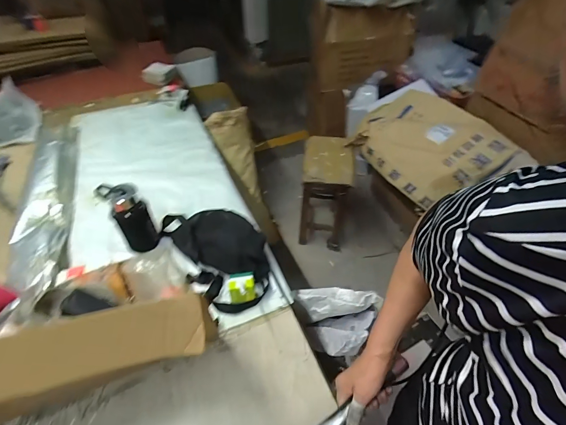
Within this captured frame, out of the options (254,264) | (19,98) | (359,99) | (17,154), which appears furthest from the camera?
(359,99)

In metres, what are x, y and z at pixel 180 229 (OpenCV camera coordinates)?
(-0.248, 0.042, 0.737)

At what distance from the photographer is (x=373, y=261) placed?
5.716ft

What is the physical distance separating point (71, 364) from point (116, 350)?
0.06 metres

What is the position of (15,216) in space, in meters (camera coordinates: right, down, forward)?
(-0.779, 0.013, 0.888)

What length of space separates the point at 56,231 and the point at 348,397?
0.79m

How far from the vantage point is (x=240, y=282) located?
25.13 inches

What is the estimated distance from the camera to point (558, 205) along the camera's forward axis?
174mm

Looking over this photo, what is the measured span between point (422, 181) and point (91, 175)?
125.7 centimetres

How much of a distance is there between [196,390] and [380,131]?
4.084 feet

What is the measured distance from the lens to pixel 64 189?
0.88 m

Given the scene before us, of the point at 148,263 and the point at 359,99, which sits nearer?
the point at 148,263

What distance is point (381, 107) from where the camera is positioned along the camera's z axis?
1.66m

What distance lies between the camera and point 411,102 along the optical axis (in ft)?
5.40

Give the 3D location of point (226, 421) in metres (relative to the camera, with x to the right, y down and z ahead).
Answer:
(-0.101, 0.376, 0.548)

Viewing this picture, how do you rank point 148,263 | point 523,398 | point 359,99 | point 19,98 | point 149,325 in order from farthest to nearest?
1. point 359,99
2. point 19,98
3. point 148,263
4. point 149,325
5. point 523,398

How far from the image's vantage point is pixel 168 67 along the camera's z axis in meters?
1.50

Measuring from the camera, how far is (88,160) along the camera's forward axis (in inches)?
42.26

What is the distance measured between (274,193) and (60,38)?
1404 millimetres

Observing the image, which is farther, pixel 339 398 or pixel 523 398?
pixel 339 398

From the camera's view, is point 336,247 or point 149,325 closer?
point 149,325

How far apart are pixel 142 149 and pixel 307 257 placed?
100.6 cm

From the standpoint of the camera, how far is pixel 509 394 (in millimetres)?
208
